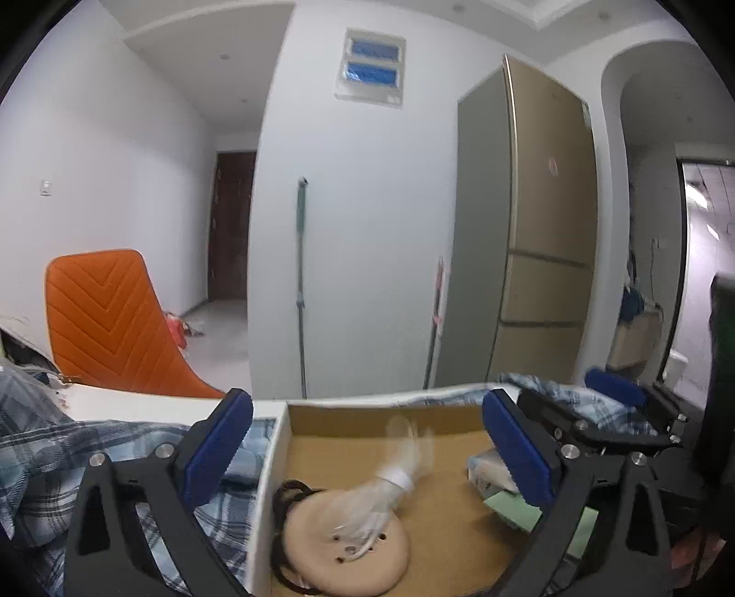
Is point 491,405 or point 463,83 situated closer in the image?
point 491,405

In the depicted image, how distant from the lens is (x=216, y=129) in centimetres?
291.3

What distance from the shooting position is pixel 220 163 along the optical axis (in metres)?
3.172

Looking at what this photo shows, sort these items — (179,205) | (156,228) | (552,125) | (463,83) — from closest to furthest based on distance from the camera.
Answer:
(552,125)
(463,83)
(156,228)
(179,205)

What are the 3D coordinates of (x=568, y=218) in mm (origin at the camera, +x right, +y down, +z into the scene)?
(774, -352, 847)

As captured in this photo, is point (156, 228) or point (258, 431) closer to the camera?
point (258, 431)

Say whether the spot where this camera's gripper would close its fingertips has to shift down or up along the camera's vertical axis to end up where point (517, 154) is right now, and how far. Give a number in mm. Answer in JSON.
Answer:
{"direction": "up", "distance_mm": 570}

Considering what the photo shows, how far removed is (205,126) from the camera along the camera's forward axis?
257.2 cm

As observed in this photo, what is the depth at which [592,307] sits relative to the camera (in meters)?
1.124

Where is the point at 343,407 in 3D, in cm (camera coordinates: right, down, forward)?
(-2.2, 9.0, 24.9)

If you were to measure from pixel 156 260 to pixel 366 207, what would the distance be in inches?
87.88

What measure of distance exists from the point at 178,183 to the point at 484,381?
326.4 cm

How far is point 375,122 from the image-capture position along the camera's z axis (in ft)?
3.660

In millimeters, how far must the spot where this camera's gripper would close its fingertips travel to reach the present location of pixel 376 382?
1335

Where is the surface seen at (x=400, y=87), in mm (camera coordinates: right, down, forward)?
(166, -1109, 1079)

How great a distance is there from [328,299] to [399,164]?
0.718 metres

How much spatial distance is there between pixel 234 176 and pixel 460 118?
10.683ft

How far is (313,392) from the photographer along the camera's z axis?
4.488 ft

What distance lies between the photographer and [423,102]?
1.117 metres

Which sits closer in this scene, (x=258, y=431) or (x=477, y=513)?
(x=477, y=513)

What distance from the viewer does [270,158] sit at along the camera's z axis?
3.536ft

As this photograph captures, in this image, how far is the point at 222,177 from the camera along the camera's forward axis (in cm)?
323.3

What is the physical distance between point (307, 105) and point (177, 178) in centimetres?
217.3

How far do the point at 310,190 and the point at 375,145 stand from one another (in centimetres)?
37.2

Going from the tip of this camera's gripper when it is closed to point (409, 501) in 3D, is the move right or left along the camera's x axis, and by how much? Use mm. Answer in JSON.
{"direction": "right", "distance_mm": 33}

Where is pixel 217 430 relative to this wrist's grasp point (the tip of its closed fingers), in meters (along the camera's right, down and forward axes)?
(-0.051, 0.006, -0.050)

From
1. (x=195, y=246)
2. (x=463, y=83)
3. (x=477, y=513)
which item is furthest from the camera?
(x=195, y=246)
